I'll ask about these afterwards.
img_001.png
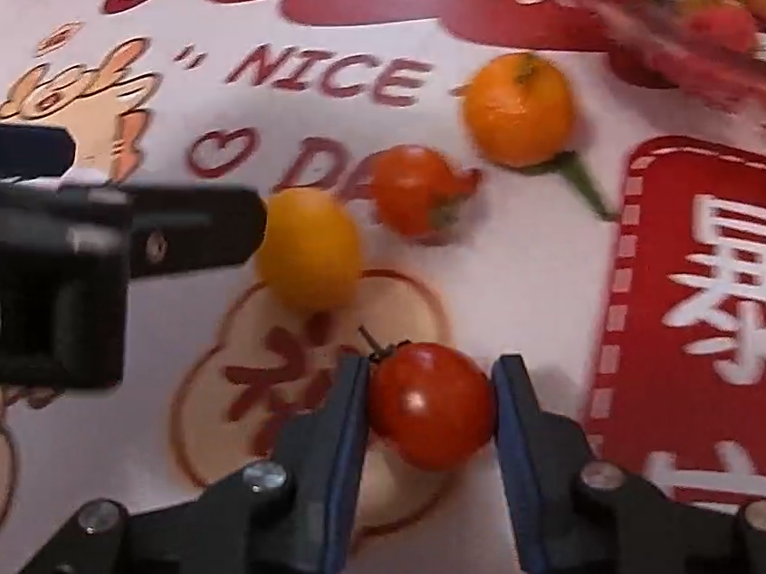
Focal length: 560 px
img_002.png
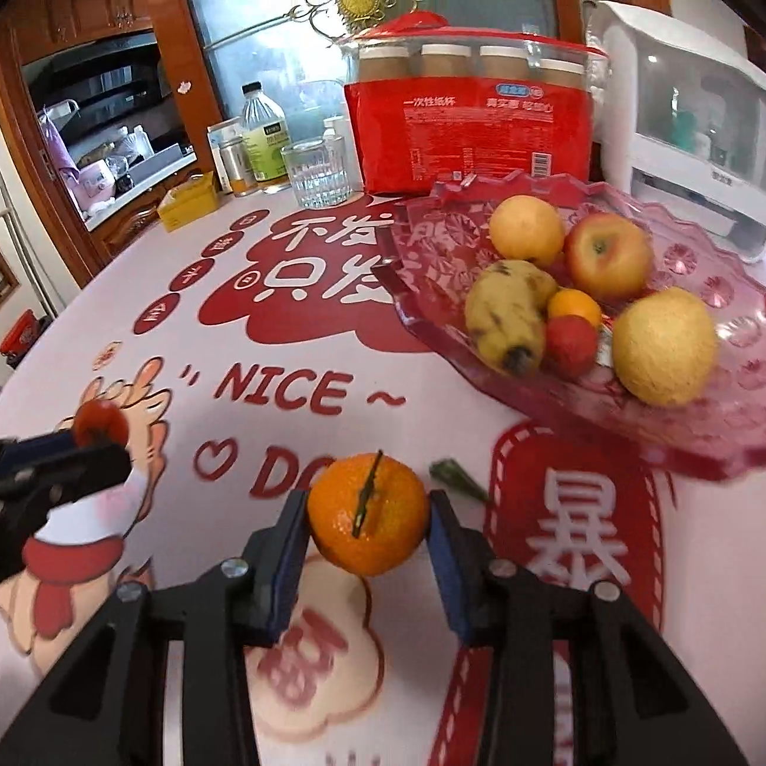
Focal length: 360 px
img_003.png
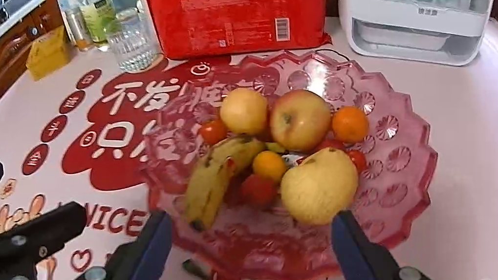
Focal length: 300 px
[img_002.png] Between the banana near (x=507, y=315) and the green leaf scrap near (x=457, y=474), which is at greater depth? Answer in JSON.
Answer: {"answer": "green leaf scrap"}
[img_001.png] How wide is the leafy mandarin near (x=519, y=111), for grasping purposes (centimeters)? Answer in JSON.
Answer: {"answer_cm": 3.7}
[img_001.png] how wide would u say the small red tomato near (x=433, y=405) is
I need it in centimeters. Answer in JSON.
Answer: {"answer_cm": 2.5}
